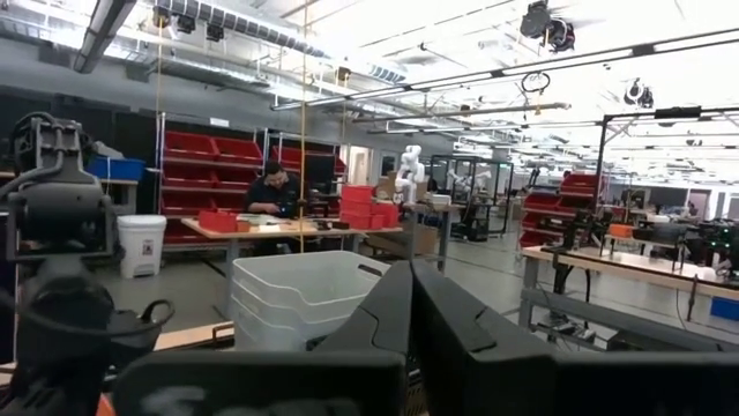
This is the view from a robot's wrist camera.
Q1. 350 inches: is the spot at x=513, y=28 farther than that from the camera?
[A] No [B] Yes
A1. A

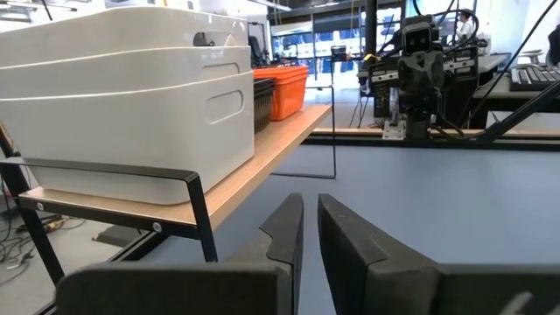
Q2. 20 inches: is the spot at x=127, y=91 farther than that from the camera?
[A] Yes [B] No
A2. B

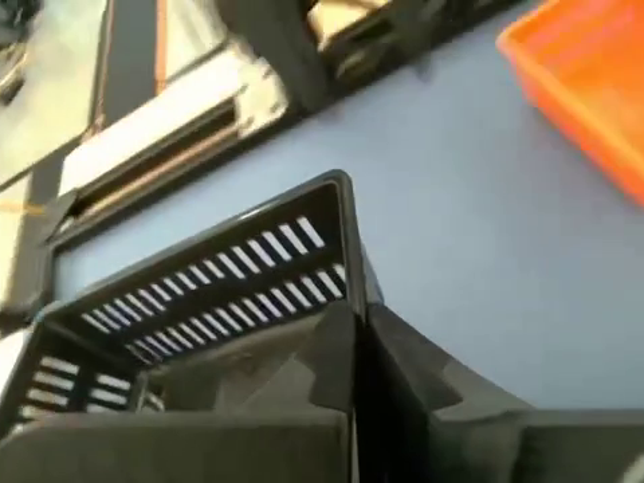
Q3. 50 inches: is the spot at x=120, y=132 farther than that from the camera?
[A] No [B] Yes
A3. A

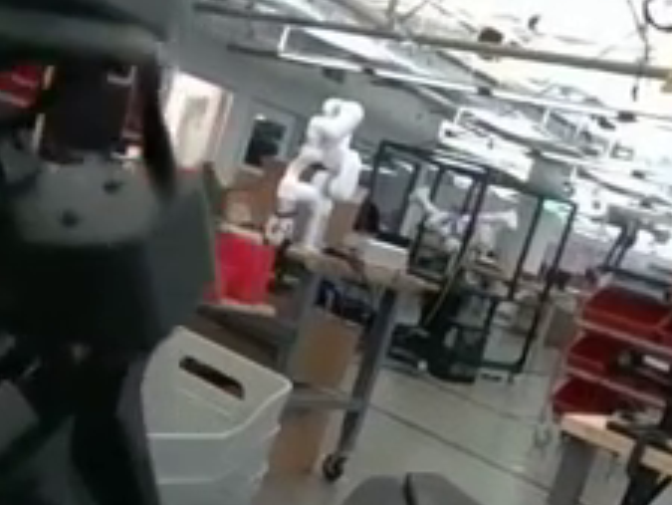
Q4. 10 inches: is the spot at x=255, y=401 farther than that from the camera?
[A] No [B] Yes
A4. B

